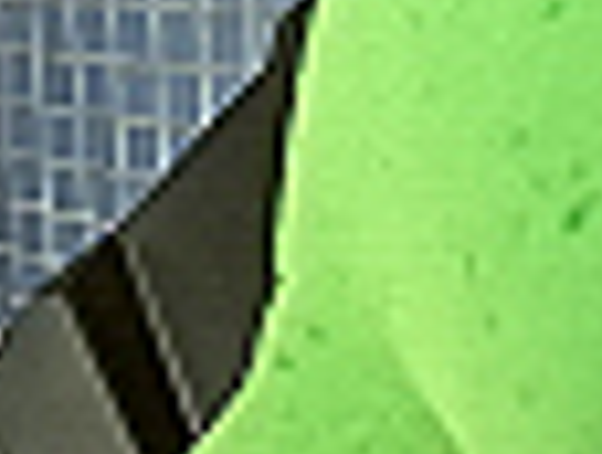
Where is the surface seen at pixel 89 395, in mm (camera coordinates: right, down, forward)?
(-108, 88, 517)

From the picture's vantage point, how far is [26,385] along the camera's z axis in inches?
21.82

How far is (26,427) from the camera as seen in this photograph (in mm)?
559

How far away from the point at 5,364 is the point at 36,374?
28mm

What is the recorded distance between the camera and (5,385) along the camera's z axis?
1.861ft

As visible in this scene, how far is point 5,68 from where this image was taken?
0.930 metres

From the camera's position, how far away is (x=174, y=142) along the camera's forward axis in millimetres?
814

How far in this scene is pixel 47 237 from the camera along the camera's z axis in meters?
0.957

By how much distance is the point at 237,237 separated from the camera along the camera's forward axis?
475 mm

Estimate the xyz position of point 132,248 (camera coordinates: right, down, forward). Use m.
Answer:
(-0.093, 0.011, 0.543)

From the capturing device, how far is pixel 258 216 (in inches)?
18.08
